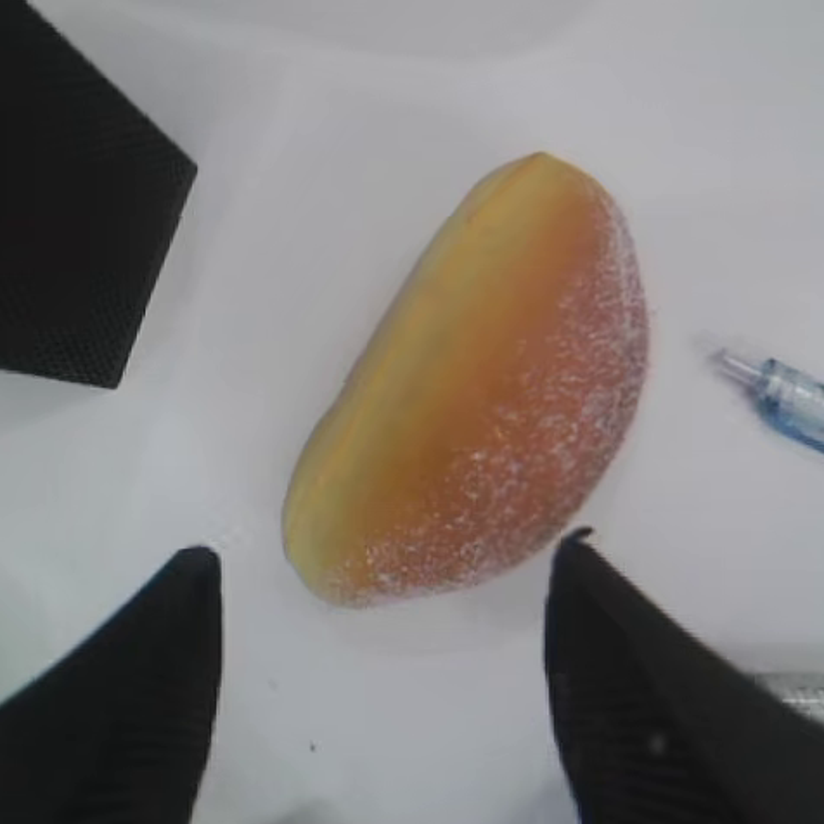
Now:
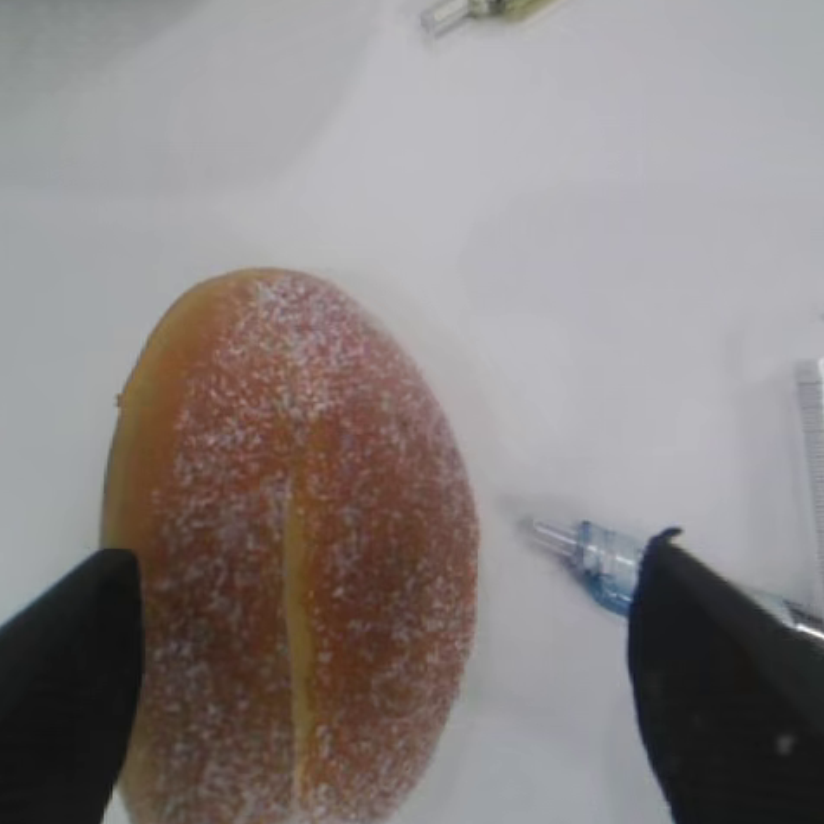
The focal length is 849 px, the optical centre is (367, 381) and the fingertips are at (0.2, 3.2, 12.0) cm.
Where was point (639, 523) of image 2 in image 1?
[814, 363]
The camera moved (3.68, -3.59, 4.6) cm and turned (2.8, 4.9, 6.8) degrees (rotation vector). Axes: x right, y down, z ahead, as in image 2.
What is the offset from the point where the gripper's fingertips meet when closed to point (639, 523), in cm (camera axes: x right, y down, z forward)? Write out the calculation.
Match in image 1: (814, 363)
Lens distortion: small
Without the rotation = (814, 363) rotated by (-2.8, -4.9, -6.8) degrees = (722, 358)
Parallax in y = 358 - 523 = -165 px
Pixels from centre = 358 - 381 = -23 px
Depth = (focal length * move down - pixels from centre * move ahead) / parallax = (849 * (-3.59) - (-23) * 4.6) / (-165) = (-3047.91 - (-105.8)) / (-165) = -2942.11 / (-165) = 17.8 cm
Right of the camera = (x - centre x) * depth / focal length = (639 - 367) * 17.8 / 849 = 5.7 cm
Down from the camera = (y - centre y) * depth / focal length = (523 - 381) * 17.8 / 849 = 3.0 cm
From the fingertips = (right, down, depth) - fingertips = (5.7, 3.0, 17.8) - (0.2, 3.2, 12.0) = (5.5, -0.2, 5.8) cm
Would closing now pinch that exact spot? no
